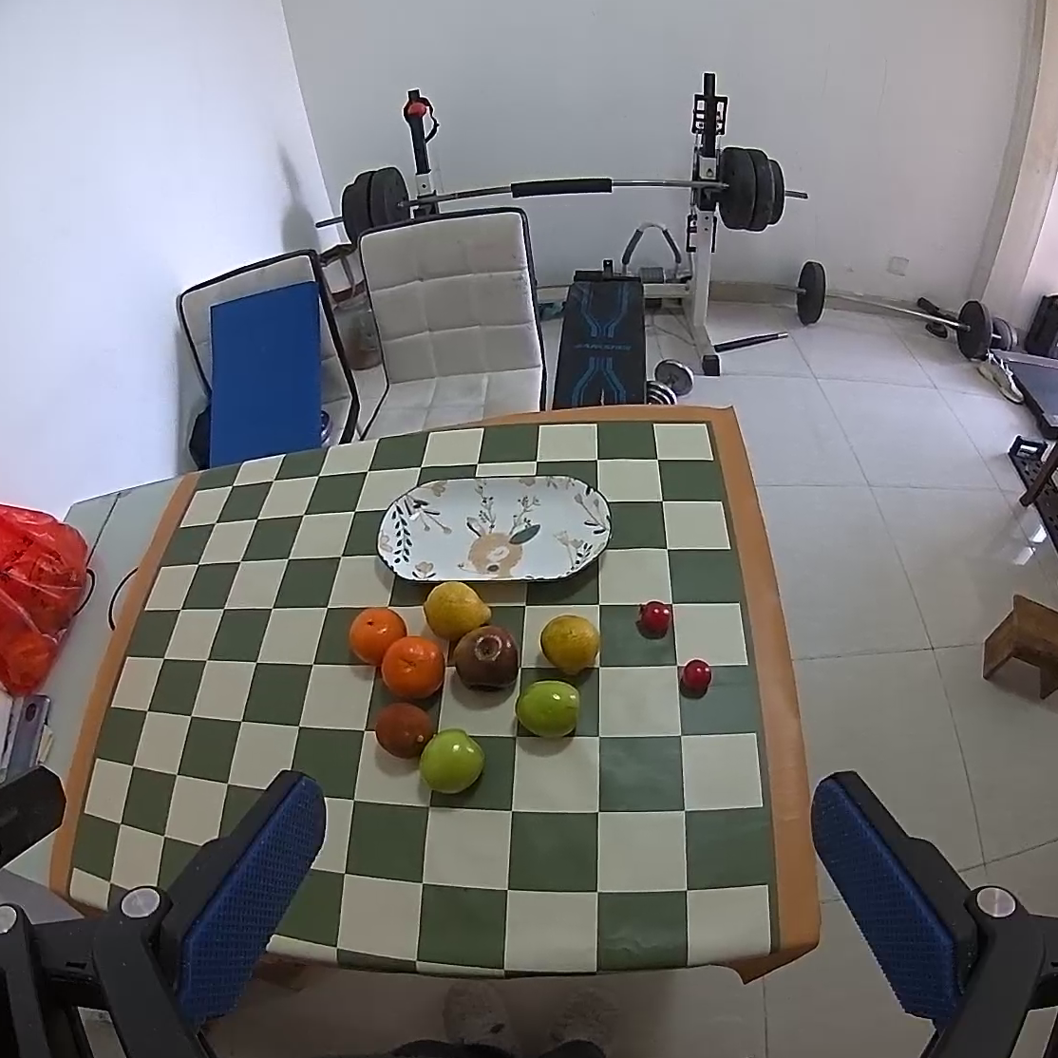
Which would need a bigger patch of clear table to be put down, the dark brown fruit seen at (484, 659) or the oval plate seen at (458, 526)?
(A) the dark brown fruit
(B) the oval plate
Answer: (B) the oval plate
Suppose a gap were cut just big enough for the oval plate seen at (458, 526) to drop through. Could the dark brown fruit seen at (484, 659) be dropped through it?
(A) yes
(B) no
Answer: (A) yes
